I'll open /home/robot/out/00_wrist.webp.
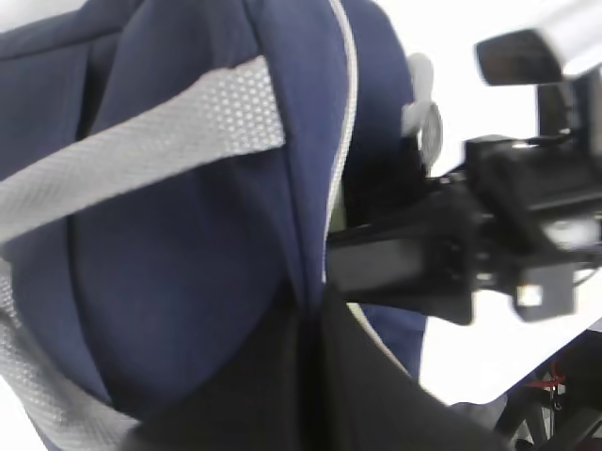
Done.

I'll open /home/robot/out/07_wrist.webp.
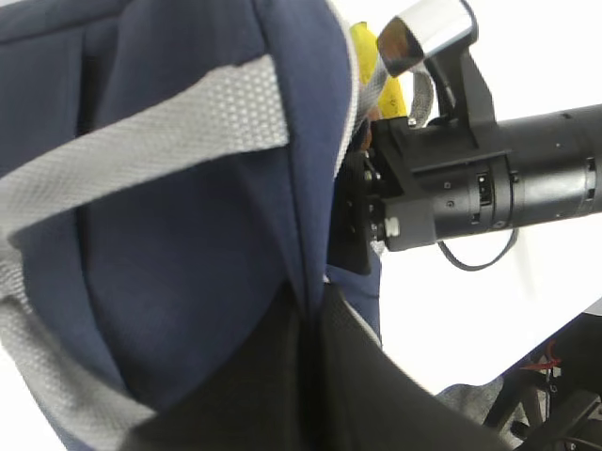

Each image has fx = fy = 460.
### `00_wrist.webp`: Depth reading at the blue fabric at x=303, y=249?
The blue fabric at x=303, y=249 appears at a camera distance of 10.2 cm.

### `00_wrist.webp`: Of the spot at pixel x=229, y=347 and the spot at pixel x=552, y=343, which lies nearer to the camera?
Looking at the spot at pixel x=229, y=347 and the spot at pixel x=552, y=343, the camera sits closer to the spot at pixel x=229, y=347.

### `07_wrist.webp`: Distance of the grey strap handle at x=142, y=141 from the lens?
The grey strap handle at x=142, y=141 sits 11.2 cm from the camera.

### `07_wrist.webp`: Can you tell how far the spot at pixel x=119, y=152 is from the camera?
Looking through the camera, the spot at pixel x=119, y=152 is about 11.4 cm away.

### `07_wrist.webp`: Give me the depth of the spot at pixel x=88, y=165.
The camera depth at the spot at pixel x=88, y=165 is 11.6 cm.

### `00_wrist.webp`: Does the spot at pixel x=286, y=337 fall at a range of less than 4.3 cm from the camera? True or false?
false

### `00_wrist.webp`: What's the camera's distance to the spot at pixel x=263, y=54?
The distance between the lens and the spot at pixel x=263, y=54 is 9.7 cm.

